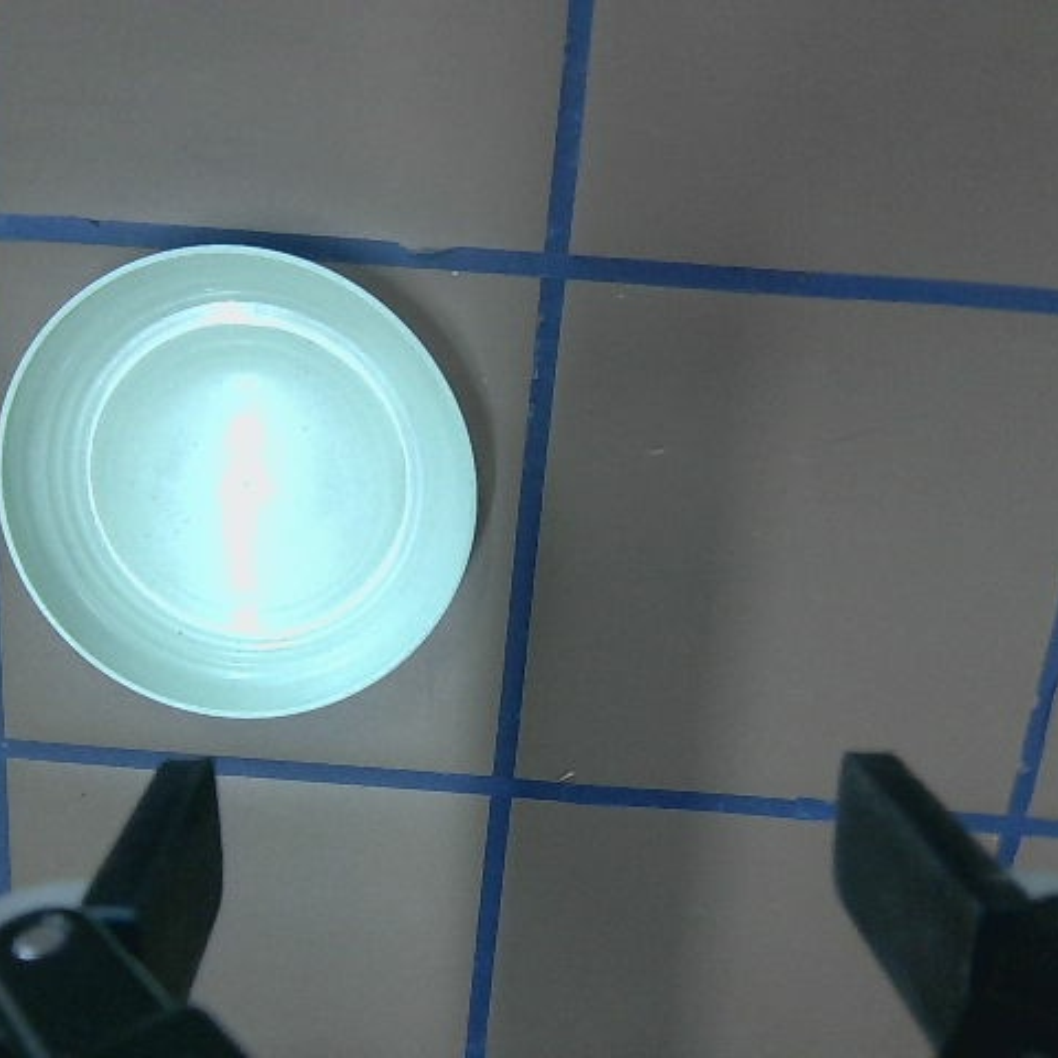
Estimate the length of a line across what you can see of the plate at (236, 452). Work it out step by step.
Real span: about 19.3 cm
Edge pixels: (235, 247), (235, 715)
Span in the image = 715 - 247 = 468 px
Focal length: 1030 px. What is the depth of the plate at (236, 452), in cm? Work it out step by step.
Depth = focal length * real span / span in the image = 1030 * 19.3 / 468 = 42.5 cm
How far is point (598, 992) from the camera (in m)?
0.505
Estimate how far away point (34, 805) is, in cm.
48.4
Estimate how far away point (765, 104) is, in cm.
39.6
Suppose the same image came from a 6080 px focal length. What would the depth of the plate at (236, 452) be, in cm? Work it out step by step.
Depth = focal length * real span / span in the image = 6080 * 19.3 / 468 = 250.7 cm
